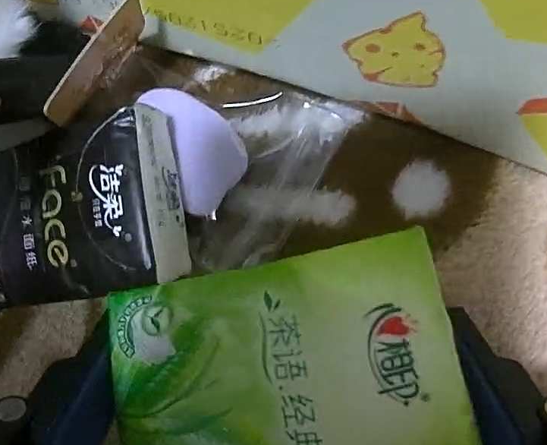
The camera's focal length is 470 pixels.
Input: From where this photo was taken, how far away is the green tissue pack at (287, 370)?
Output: 7.7 cm.
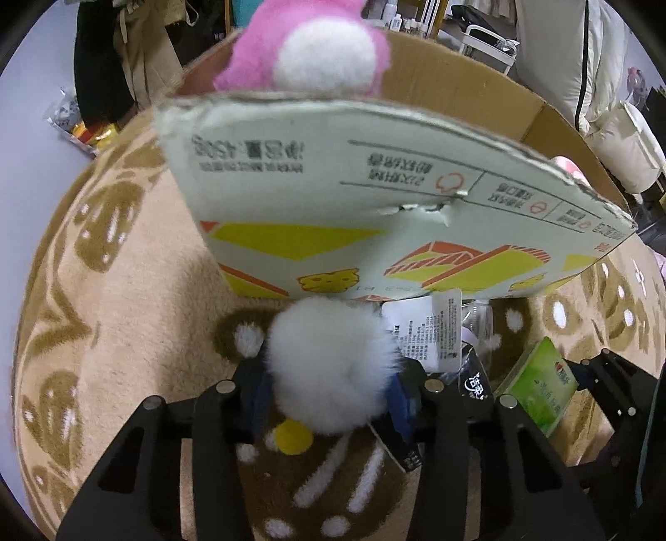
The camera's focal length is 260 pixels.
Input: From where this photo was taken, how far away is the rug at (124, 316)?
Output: 12.6 cm.
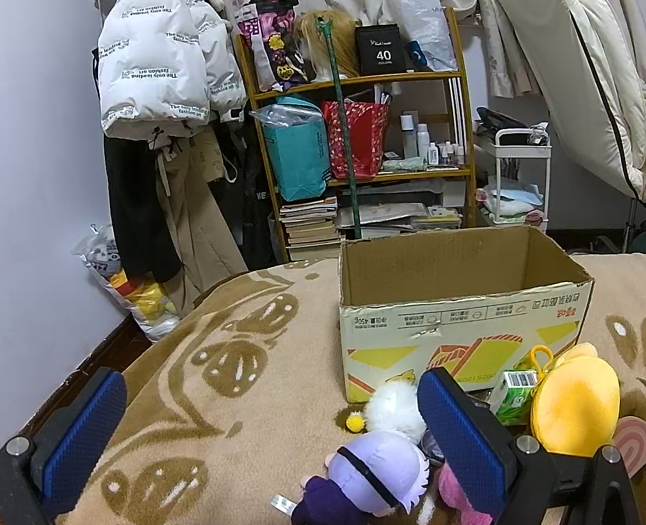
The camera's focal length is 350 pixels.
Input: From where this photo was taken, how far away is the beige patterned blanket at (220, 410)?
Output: 34.5 cm.
